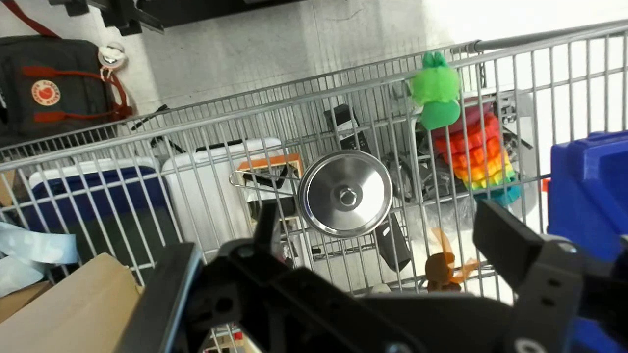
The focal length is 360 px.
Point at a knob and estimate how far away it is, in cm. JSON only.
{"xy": [348, 196], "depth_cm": 38.4}
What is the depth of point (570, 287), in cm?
8.5
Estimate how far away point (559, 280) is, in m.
0.088
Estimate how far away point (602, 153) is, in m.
0.321
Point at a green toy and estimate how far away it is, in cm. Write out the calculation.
Location: (437, 92)
Edge pixels: (424, 54), (447, 125)
Span in pixels = sqrt((447 - 424)**2 + (125 - 54)**2) = 75 px
Physical span ~ 7.6 cm
Depth = focal length * physical span / span in pixels = 360 * 7.6 / 75 = 36.5 cm
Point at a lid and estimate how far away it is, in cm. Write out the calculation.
Location: (326, 201)
Edge pixels: (297, 193), (392, 193)
Span in pixels = 392 - 297 = 95 px
Physical span ~ 10.1 cm
Depth = focal length * physical span / span in pixels = 360 * 10.1 / 95 = 38.3 cm
